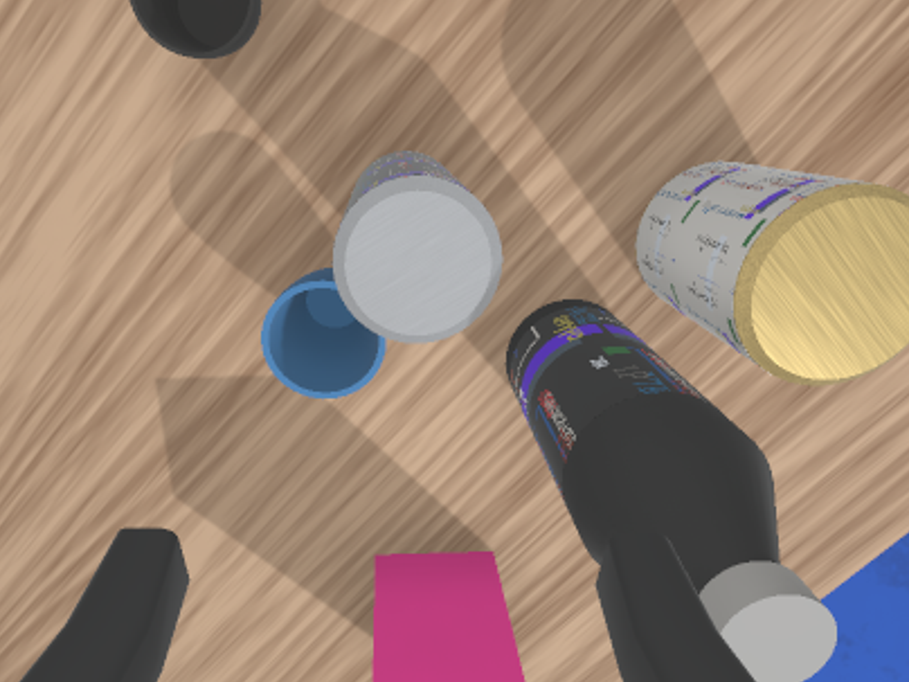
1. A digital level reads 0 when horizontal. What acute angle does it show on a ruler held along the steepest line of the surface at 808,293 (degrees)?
0
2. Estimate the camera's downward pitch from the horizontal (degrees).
71
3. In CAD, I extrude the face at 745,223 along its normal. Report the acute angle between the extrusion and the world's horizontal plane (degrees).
0
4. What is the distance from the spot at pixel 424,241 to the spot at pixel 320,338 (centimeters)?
14.3
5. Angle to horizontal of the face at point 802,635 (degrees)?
0
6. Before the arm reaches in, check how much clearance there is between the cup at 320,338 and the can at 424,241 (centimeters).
0.6
